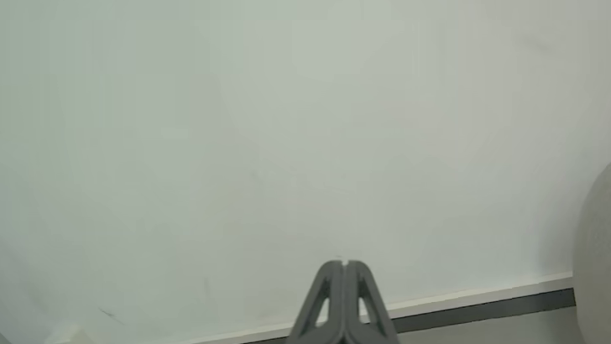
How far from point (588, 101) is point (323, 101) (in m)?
0.347

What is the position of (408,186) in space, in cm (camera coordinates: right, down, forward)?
(15.4, 2.1, 61.9)

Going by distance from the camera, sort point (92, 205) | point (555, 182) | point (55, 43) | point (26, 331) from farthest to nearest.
point (26, 331) > point (92, 205) > point (55, 43) > point (555, 182)

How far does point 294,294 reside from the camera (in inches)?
29.96

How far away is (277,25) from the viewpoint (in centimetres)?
57.4

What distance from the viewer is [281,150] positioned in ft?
2.114

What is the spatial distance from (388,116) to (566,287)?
1.341 feet

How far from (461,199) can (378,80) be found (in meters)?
0.214

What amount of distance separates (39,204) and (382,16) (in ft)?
2.250

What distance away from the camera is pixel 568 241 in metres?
0.593

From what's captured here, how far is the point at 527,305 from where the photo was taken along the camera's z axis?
0.646 metres

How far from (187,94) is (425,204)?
15.17 inches

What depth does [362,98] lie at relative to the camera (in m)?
0.584

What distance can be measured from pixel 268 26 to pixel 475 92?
28.2 cm

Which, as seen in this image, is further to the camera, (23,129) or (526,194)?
(23,129)

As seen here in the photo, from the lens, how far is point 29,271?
0.892 meters

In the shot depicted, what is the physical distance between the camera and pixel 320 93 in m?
0.595

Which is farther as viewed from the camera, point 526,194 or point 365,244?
point 365,244

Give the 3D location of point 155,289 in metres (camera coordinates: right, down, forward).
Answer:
(-0.302, 0.237, 0.833)

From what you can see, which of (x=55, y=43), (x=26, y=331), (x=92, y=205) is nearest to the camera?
(x=55, y=43)

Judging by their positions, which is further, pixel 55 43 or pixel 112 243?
pixel 112 243

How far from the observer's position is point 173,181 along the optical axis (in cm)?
71.4

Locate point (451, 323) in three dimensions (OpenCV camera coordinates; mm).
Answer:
(265, 274, 700)
